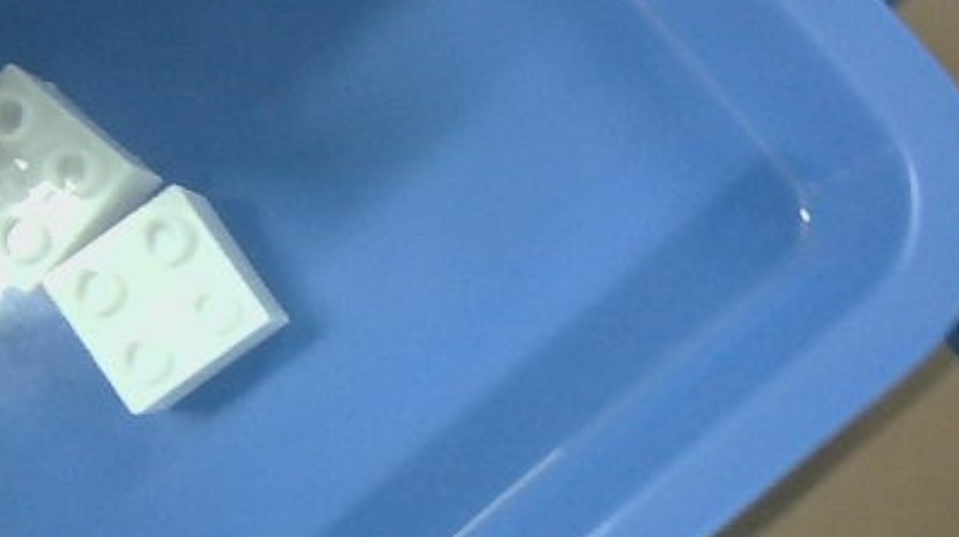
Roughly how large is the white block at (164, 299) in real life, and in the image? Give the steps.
Physical size ≈ 3.3 cm
Edge pixels: (89, 352), (237, 249)
Size in the image = sqrt((237 - 89)^2 + (352 - 249)^2) = 180 px
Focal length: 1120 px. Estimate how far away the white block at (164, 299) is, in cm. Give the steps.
Distance = focal length * physical size / size in the image = 1120 * 3.3 / 180 = 20.5 cm
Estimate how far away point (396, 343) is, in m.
0.225
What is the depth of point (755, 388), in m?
0.197
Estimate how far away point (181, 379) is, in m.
0.209
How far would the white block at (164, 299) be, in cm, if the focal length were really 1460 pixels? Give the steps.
Distance = focal length * physical size / size in the image = 1460 * 3.3 / 180 = 26.8 cm
